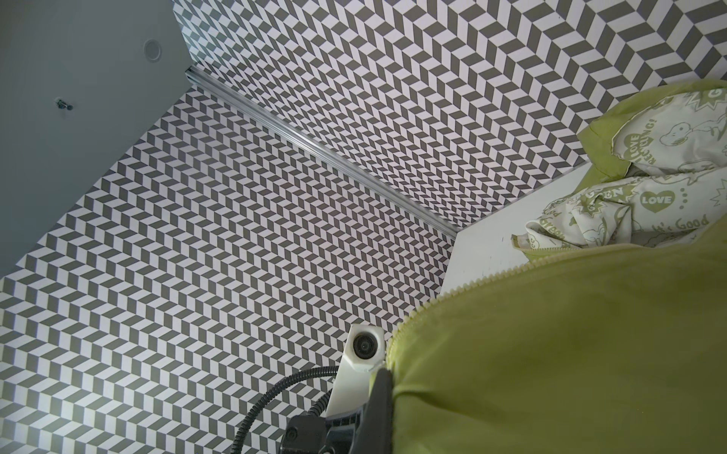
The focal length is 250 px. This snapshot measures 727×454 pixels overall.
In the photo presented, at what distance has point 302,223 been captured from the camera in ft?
2.711

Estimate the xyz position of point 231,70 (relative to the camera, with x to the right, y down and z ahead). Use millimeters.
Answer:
(-418, -431, 708)

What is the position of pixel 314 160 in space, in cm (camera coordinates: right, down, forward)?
(-22.5, -23.8, 86.8)

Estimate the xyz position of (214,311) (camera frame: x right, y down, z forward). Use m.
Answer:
(-0.462, 0.202, 0.704)

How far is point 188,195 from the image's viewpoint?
721 mm

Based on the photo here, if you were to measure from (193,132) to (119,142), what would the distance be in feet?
0.537

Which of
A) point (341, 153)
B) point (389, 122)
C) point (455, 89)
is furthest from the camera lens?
point (341, 153)

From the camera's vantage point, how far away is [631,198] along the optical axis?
13.35 inches

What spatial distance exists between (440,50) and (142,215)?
819 millimetres

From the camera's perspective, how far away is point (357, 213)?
0.892 m

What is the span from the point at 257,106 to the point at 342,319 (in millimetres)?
687

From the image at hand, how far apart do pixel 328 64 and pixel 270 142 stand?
0.357 m

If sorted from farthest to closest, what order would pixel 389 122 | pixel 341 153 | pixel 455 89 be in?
pixel 341 153 > pixel 389 122 > pixel 455 89

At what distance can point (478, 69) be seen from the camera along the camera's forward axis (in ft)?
1.535

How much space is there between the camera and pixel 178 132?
737mm

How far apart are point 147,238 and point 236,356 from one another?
1.249ft

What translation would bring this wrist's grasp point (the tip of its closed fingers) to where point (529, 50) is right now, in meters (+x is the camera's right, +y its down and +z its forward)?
(0.241, -0.332, 0.317)

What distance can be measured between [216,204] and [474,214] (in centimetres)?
80.6

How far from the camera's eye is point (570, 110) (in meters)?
0.466

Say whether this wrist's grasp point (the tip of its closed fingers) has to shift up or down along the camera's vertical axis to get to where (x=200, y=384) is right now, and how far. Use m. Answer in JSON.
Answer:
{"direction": "down", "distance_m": 0.321}

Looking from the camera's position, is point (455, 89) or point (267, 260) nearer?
point (455, 89)

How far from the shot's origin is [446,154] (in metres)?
0.677

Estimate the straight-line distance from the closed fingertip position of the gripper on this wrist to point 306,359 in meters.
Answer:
0.771

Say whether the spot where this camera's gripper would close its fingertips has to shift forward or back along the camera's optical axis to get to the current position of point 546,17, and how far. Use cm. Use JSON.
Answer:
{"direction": "forward", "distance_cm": 27.4}

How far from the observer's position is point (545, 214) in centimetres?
41.6

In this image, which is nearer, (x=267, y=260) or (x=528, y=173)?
(x=528, y=173)

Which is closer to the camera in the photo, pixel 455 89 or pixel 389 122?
pixel 455 89
